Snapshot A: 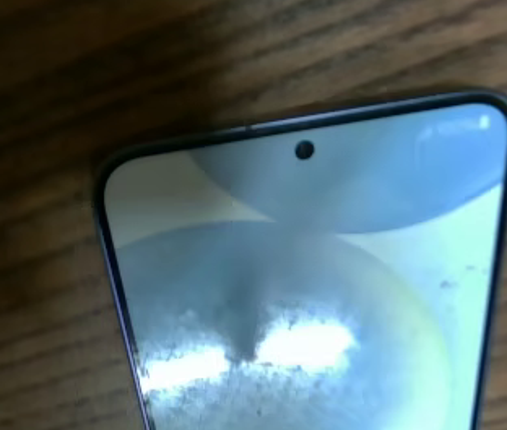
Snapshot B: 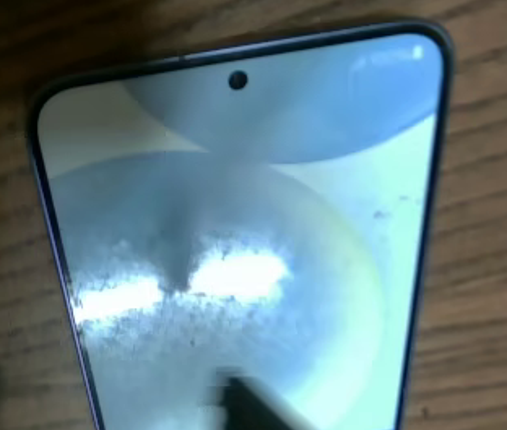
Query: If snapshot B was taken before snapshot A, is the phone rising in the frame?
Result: no
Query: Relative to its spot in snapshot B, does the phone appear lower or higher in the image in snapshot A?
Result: lower
